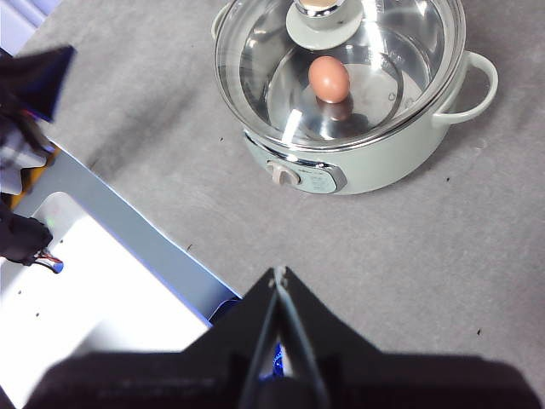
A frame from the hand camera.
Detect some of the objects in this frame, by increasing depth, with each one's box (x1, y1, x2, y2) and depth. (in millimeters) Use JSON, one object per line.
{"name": "brown egg", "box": [308, 56, 350, 103], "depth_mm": 404}
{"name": "glass pot lid", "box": [215, 0, 465, 151], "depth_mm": 443}

